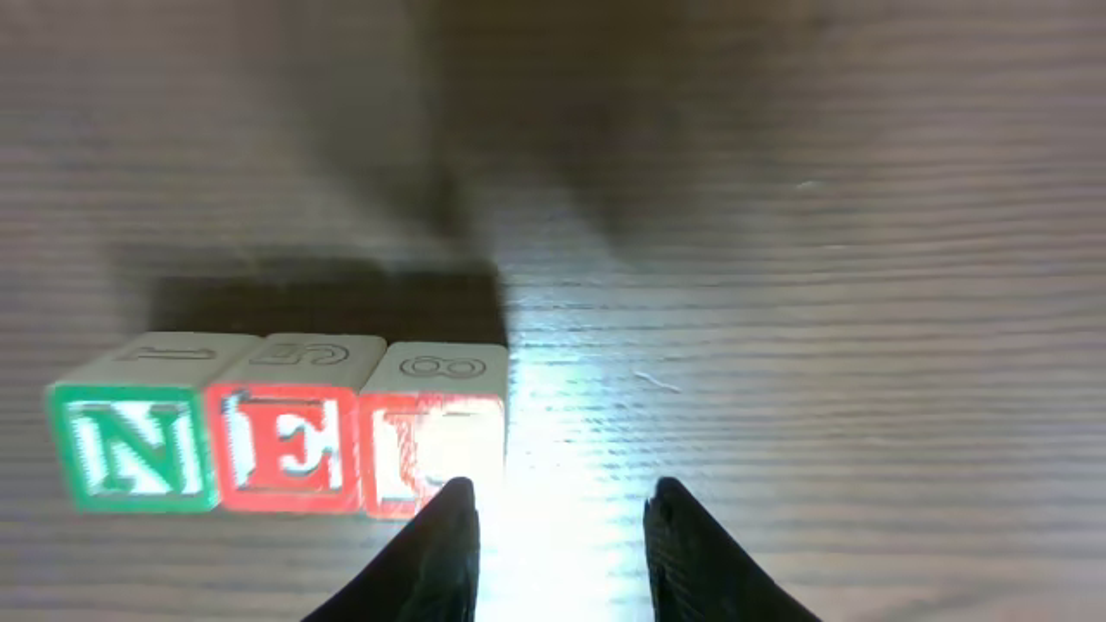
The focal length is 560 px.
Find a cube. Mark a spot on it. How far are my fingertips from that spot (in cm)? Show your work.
Where the fingertips would meet: pixel (550, 510), depth: about 9.5 cm
Cube: pixel (125, 403), depth: about 10.8 cm
Ahead = object depth - fingertip depth = 10.8 - 9.5 = 1.3 cm
Right of the fingertips: about -8.3 cm
Down from the fingertips: about -1.6 cm
Distance = sqrt(ahead^2 + right^2 + down^2) = sqrt(1.3^2 + (-8.3)^2 + (-1.6)^2) = 8.6 cm
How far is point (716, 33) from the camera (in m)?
0.120
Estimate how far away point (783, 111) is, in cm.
12.5
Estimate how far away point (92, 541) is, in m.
0.152
